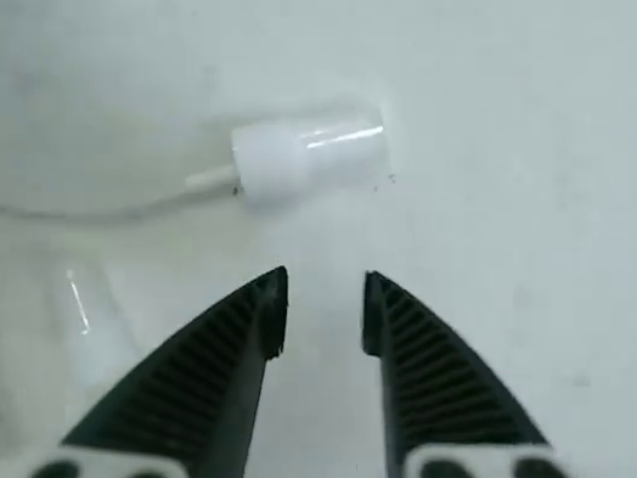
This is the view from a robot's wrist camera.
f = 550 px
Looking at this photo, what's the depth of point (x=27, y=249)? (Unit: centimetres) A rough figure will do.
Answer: Approx. 20 centimetres.
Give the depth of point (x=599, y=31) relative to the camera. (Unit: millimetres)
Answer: Approx. 169 millimetres.
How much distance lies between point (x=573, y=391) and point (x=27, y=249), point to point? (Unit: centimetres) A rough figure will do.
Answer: Approx. 21 centimetres.
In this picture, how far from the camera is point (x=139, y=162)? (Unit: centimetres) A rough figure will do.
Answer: Approx. 19 centimetres.
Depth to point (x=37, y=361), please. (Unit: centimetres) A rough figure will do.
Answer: Approx. 22 centimetres.
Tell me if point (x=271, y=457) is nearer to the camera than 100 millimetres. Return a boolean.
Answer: False
